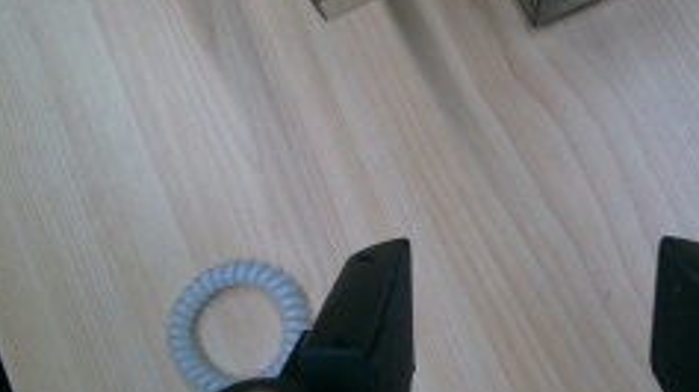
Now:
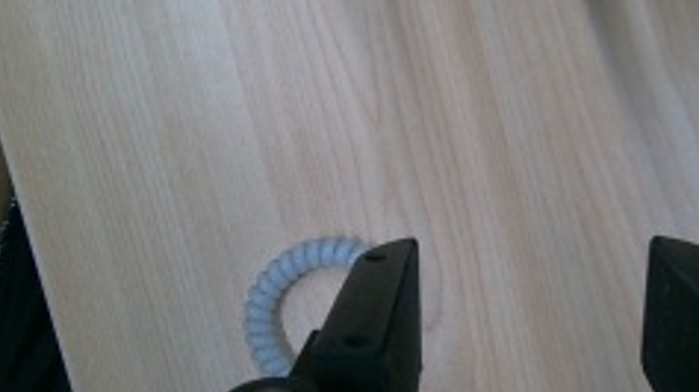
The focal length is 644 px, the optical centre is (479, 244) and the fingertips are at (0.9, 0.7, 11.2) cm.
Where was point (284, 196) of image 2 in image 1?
[191, 235]
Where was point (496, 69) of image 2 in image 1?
[349, 112]
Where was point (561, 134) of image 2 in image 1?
[407, 155]
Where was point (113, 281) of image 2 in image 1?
[56, 321]
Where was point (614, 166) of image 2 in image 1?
[453, 176]
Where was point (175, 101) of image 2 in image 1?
[96, 175]
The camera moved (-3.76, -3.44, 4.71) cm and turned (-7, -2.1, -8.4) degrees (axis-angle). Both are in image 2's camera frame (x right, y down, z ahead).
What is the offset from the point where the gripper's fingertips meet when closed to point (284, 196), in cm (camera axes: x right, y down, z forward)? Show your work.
In image 1: (191, 235)
Lens distortion: small
Without the rotation = (191, 235) rotated by (7, 2.1, 8.4) degrees = (225, 116)
Shift in y = 116 − 196 = -80 px
Pixels from centre = 116 − 244 = -128 px
Depth = (focal length × move down − pixels from centre × move ahead) / shift = (644 × (-3.44) − (-128) × 4.71) / (-80) = (-2215.36 − (-602.88)) / (-80) = -1612.48 / (-80) = 20.2 cm
Right of the camera = (x − centre x) × depth / focal length = (284 − 479) × 20.2 / 644 = -6.1 cm
Down from the camera = (y − centre y) × depth / focal length = (196 − 244) × 20.2 / 644 = -1.5 cm
Offset = (right, down, depth) − fingertips = (-6.1, -1.5, 20.2) − (0.9, 0.7, 11.2) = (-7.0, -2.2, 9.0) cm
Between the fingers? no
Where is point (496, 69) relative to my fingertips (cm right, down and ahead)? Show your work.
In image 1: (349, 112)
Lens distortion: small
Without the rotation = (349, 112) rotated by (7, 2.1, 8.4) degrees = (396, 12)
Shift in x = 396 − 496 = -100 px
Pixels from centre = 396 − 479 = -83 px
Depth = (focal length × move right − pixels from centre × move ahead) / shift = (644 × (-3.76) − (-83) × 4.71) / (-100) = (-2421.44 − (-390.93)) / (-100) = -2030.51 / (-100) = 20.3 cm
Right of the camera = (x − centre x) × depth / focal length = (496 − 479) × 20.3 / 644 = 0.5 cm
Down from the camera = (y − centre y) × depth / focal length = (69 − 244) × 20.3 / 644 = -5.5 cm
Offset = (right, down, depth) − fingertips = (0.5, -5.5, 20.3) − (0.9, 0.7, 11.2) = (-0.4, -6.2, 9.1) cm
Between the fingers? no
